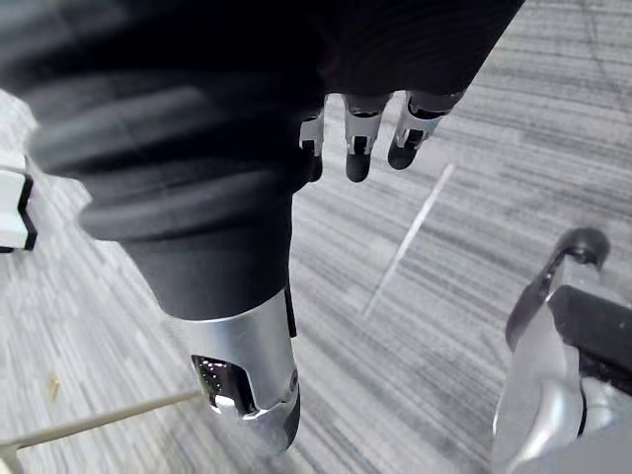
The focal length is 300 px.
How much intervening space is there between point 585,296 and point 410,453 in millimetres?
426

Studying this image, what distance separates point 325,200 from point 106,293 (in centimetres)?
100.5

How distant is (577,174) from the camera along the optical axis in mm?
418

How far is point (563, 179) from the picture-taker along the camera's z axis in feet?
1.40

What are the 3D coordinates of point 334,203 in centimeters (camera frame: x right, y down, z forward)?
(5.5, -9.2, 63.7)

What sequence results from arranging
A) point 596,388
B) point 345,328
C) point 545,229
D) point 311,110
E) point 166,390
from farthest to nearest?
1. point 166,390
2. point 345,328
3. point 545,229
4. point 596,388
5. point 311,110

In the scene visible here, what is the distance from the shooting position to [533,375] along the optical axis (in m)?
0.16

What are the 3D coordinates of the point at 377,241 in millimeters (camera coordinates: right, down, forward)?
(131, -11, 568)

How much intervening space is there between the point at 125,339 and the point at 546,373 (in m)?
1.19

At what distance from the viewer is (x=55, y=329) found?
1392 mm

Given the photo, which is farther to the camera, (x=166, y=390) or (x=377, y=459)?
(x=166, y=390)

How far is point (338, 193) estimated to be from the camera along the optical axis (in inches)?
24.94

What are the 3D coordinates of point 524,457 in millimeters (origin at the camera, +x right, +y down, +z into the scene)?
(96, 93, 132)

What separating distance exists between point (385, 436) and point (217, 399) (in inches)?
21.68

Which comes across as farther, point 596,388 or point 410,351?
point 410,351

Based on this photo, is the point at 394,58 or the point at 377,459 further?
the point at 377,459

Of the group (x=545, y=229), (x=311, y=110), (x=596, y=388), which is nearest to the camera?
(x=311, y=110)

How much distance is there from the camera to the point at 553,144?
0.44 meters

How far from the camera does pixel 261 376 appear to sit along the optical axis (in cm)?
6.8

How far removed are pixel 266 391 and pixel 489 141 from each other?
1.808ft

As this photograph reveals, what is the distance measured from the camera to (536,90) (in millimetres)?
457

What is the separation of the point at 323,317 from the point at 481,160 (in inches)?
15.65

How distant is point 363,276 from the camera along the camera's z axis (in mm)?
575
